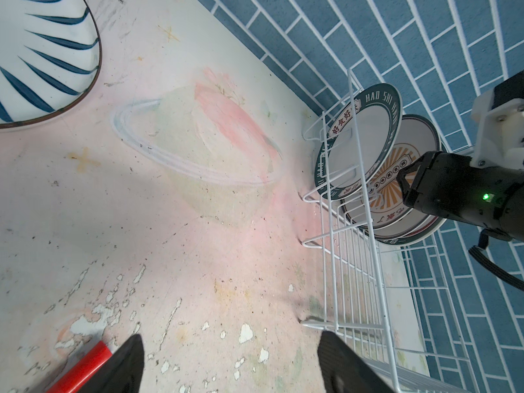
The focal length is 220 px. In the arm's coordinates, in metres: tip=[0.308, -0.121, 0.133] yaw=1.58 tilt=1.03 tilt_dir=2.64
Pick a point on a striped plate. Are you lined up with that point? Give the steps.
Striped plate: pixel (13, 59)
Going straight down, the gripper lands at: (133, 327)
Error right in the picture ≈ -0.125 m
Error up in the picture ≈ 0.193 m
Picture right, in the arm's axes = (cos(yaw), sin(yaw)) = (cos(1.58), sin(1.58)) = (-0.009, 1.000)
Picture up, in the arm's axes = (-sin(yaw), cos(yaw)) = (-1.000, -0.009)
Move = error right * picture right + error up * picture up = -0.125 * (-0.009, 1.000) + 0.193 * (-1.000, -0.009) = (-0.192, -0.127) m
New position = tip + move = (0.308, -0.121) + (-0.192, -0.127) = (0.116, -0.248) m
Distance to move = sqrt((-0.192)^2 + (-0.127)^2) = 0.230 m
Lined up (within 0.02 m)? 0.230 >= 0.02, so no
